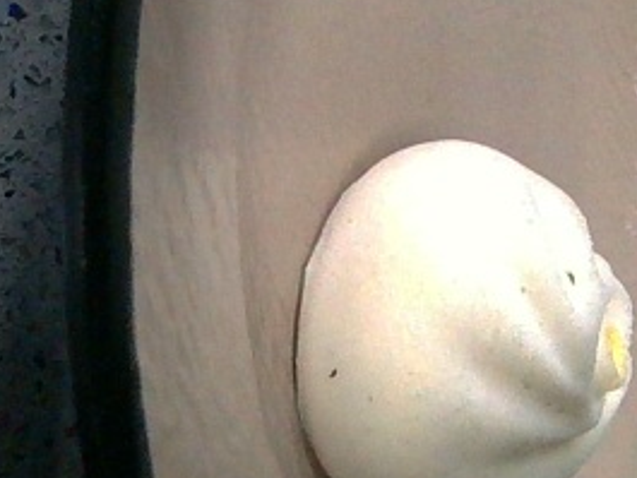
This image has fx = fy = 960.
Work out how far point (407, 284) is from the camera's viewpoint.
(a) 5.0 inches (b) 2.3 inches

a

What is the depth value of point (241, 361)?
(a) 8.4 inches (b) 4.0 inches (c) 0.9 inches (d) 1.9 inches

b

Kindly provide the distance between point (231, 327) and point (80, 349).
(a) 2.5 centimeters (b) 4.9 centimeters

a

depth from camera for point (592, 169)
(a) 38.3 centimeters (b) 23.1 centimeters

b

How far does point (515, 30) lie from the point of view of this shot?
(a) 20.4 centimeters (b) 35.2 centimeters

a

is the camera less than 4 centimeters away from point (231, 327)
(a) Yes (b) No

b

